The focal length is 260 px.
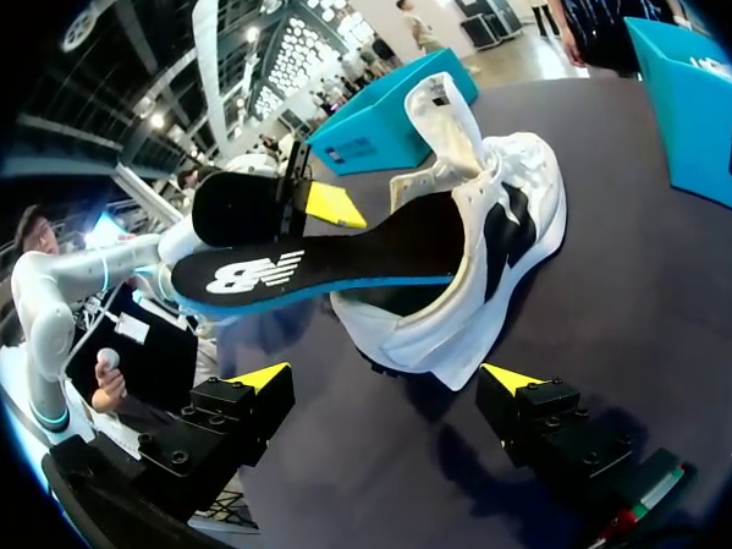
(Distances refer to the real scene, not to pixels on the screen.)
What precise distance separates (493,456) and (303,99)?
272.90 inches

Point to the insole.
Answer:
[307,268]

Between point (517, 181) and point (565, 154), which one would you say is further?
point (565, 154)

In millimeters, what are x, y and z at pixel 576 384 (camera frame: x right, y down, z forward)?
(148, 80, 125)

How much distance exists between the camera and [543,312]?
0.173m

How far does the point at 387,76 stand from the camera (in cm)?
57.8

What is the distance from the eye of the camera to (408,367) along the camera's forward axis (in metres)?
0.164

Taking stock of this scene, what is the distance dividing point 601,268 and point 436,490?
0.230 metres

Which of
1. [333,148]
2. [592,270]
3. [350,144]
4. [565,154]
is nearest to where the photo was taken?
[592,270]

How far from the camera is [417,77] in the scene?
0.375 metres

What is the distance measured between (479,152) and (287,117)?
673.8 centimetres

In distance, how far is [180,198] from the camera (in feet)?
16.360

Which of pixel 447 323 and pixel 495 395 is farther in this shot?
pixel 447 323

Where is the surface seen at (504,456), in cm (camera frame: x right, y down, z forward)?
(9.7, 13.4, 13.2)

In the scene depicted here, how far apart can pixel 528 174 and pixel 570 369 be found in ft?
0.540

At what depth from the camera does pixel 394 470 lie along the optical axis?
181mm

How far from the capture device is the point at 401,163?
0.458m

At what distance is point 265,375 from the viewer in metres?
0.098
